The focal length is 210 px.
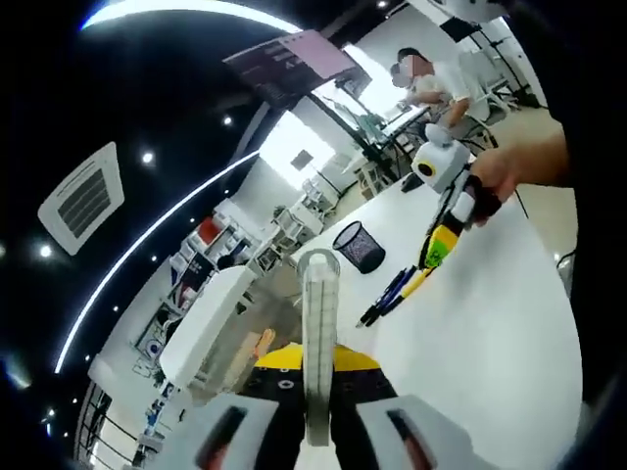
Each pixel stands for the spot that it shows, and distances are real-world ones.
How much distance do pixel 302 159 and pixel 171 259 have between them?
417.7cm

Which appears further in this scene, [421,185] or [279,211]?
[279,211]

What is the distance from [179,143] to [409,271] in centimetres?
345.9

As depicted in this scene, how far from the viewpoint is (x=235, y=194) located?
604.5cm

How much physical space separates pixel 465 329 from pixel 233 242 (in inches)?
232.40

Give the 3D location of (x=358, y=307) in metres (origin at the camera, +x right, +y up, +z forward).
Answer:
(0.084, -0.124, 0.414)

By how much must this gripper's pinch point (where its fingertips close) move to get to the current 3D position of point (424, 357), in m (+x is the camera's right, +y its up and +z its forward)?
(0.143, -0.093, 0.094)

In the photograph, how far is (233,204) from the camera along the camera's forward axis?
6040mm

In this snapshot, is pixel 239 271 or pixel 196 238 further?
pixel 196 238

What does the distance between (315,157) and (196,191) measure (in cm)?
295.0

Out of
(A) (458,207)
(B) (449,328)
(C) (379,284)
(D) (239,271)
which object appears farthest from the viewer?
(C) (379,284)

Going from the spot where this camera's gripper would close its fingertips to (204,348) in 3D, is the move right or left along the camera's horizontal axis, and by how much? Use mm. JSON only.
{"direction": "left", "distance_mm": 159}

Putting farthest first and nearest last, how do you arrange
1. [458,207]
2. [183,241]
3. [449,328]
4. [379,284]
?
[183,241] → [379,284] → [449,328] → [458,207]

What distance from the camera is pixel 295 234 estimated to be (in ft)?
13.09

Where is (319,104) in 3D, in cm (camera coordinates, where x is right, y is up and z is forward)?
(1.0, 68.1, 80.1)

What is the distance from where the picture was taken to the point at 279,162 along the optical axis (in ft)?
16.90

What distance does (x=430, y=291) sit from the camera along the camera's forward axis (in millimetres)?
291

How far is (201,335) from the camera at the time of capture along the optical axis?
0.24 metres

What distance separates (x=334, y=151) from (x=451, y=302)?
4.98m

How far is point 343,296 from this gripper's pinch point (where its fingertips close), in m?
0.38

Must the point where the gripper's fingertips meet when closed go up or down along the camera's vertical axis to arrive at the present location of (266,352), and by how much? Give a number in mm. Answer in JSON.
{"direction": "down", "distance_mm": 56}

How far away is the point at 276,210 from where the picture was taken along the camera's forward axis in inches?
172.07

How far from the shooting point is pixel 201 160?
3.27 m

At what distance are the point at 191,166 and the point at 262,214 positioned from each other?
3.16 m

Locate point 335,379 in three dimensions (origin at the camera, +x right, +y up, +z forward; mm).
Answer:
(7, -51, 69)

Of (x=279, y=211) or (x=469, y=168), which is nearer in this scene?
(x=469, y=168)

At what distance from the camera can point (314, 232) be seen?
424.0 cm
